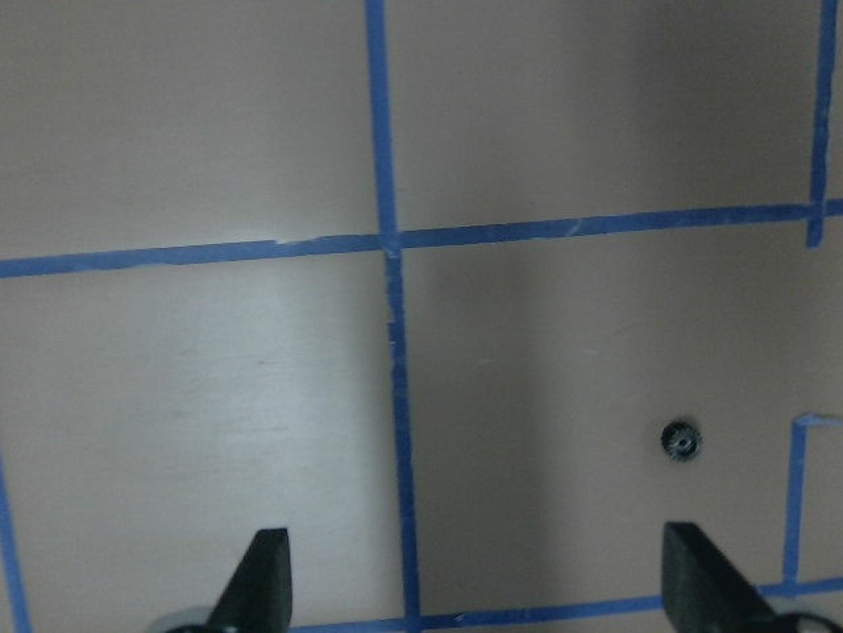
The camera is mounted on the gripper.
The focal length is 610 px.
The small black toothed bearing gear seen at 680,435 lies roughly 251 millimeters from the fingertips.
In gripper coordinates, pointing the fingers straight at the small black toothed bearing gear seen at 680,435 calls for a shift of 140 millimeters right and 36 millimeters down.
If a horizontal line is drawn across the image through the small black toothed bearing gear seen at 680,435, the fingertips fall below it.
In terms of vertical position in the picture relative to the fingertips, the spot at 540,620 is further down.
